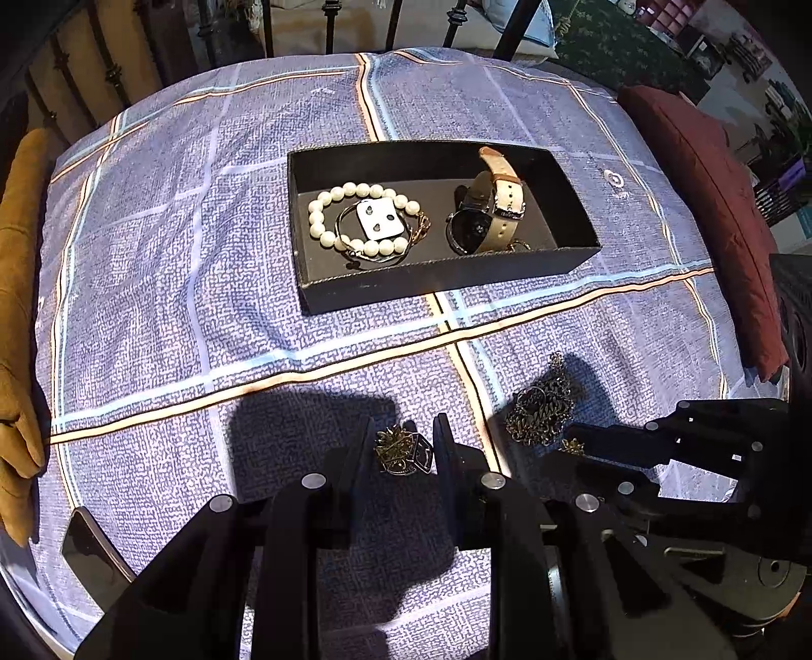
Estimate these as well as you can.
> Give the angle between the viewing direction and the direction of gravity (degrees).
About 23°.
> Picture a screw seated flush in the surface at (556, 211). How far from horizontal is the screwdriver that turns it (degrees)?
About 1°.
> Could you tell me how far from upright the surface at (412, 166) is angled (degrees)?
About 5°.
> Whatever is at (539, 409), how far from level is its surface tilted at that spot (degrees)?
About 11°.
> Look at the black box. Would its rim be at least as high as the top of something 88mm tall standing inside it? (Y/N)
N.
